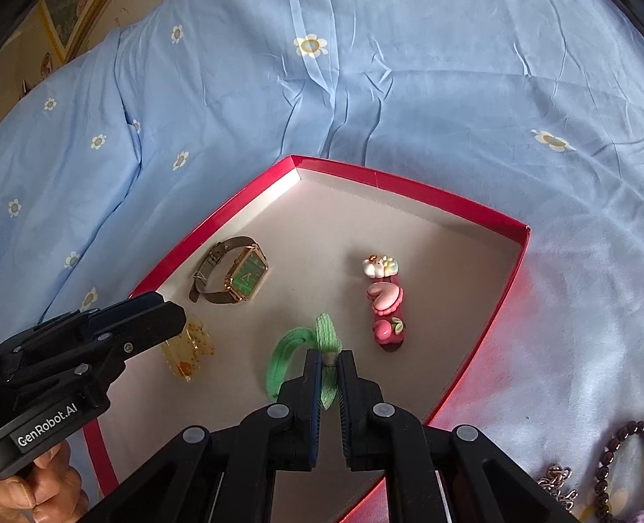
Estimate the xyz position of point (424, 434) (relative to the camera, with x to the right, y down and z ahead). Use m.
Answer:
(0.030, 0.049, 0.064)

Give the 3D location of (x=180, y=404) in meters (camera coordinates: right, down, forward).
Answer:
(-0.090, 0.087, 0.138)

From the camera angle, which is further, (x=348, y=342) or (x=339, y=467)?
(x=348, y=342)

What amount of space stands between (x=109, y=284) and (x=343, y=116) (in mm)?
396

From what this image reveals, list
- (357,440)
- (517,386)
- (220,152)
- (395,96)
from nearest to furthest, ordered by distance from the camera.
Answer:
1. (357,440)
2. (517,386)
3. (395,96)
4. (220,152)

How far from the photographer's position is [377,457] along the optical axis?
5.7 cm

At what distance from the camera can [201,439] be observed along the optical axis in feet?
0.186

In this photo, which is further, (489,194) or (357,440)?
(489,194)

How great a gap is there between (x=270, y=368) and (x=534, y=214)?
186 mm

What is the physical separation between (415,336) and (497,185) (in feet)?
0.410

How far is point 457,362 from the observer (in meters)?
0.111

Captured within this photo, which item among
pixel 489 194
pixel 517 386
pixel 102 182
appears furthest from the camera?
pixel 102 182

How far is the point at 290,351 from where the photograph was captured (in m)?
0.134

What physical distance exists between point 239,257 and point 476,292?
14.5 centimetres

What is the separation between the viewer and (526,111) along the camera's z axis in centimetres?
21.0

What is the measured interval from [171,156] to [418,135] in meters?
0.494

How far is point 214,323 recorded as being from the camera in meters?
0.173

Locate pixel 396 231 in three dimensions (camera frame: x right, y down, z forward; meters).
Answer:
(0.050, -0.020, 0.179)

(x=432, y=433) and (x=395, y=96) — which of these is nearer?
(x=432, y=433)

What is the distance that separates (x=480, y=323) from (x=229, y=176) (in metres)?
0.346

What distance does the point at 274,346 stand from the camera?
0.150m

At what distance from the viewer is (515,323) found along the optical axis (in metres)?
0.113

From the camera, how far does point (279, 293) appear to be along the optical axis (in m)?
0.175
